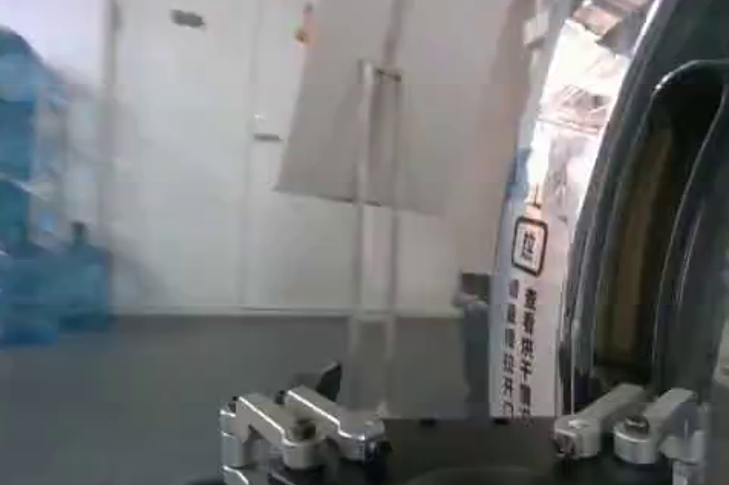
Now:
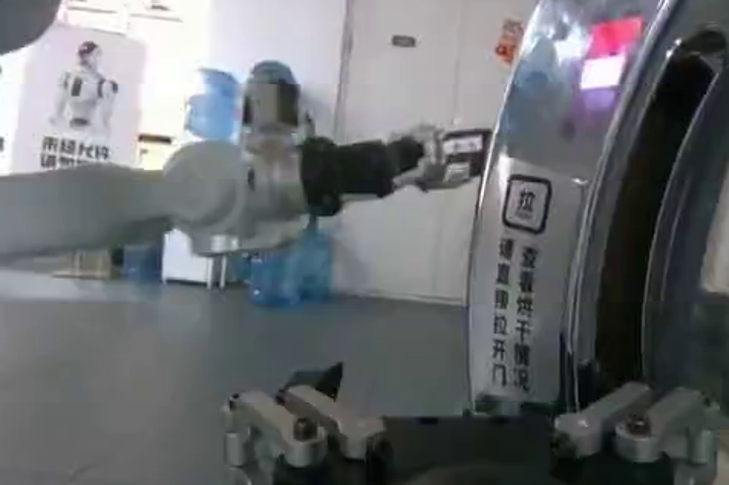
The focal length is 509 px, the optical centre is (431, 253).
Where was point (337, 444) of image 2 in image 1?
on the gripper
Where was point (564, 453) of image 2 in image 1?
on the gripper
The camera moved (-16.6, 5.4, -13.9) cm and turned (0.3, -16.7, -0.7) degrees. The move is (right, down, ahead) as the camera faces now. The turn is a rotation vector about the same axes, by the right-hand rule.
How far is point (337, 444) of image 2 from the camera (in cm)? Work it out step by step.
In image 1: it moves with the camera, so can't triangulate
Estimated depth ≈ 12.9 cm
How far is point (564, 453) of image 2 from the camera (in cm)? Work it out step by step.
In image 1: it moves with the camera, so can't triangulate
Estimated depth ≈ 12.7 cm
